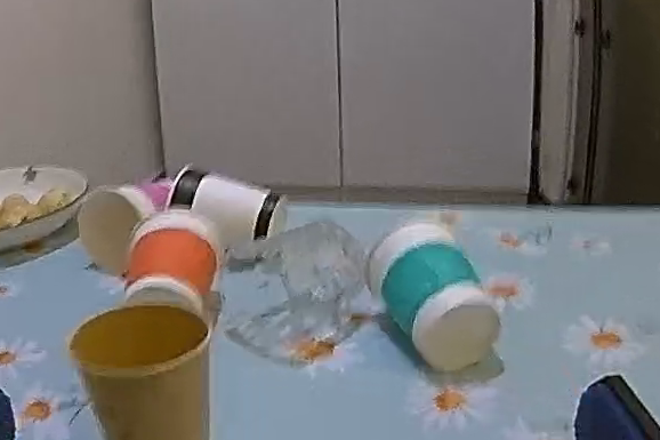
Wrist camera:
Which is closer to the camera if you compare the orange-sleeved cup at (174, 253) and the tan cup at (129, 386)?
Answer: The tan cup.
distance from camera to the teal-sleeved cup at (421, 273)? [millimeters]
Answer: 445 millimeters.
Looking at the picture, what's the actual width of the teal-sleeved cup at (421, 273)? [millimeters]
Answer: 62 millimeters.
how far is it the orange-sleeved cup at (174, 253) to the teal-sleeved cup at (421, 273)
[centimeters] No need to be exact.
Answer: 17 centimeters.
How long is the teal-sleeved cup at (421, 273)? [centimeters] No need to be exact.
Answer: 11 centimeters.
